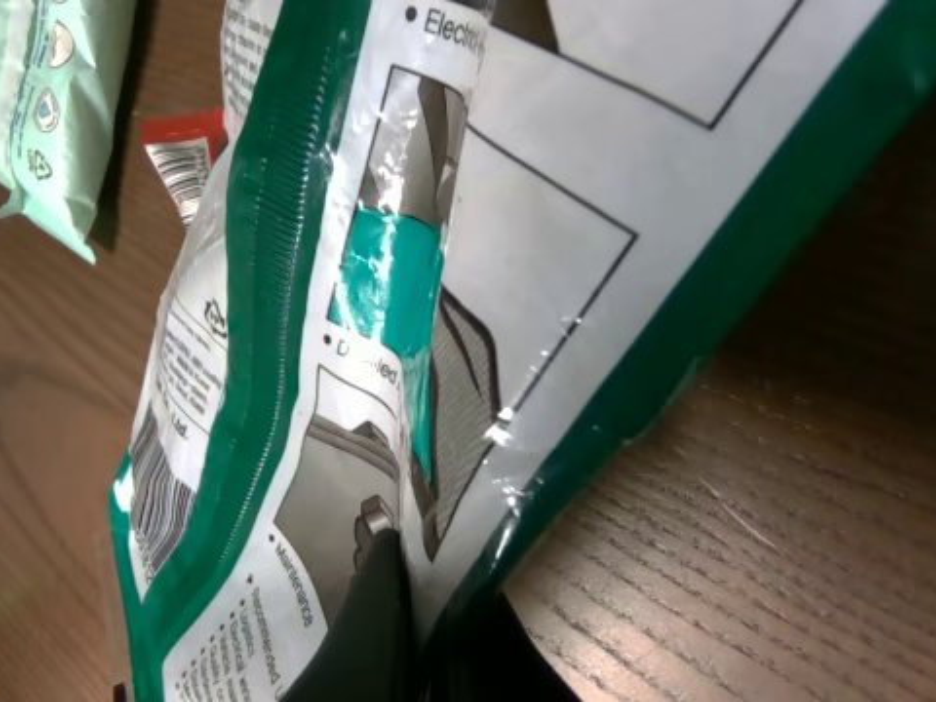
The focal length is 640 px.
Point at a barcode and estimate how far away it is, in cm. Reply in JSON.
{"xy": [178, 156], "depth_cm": 18.2}
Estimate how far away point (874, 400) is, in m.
0.11
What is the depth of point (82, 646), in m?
0.25
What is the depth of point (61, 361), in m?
0.24
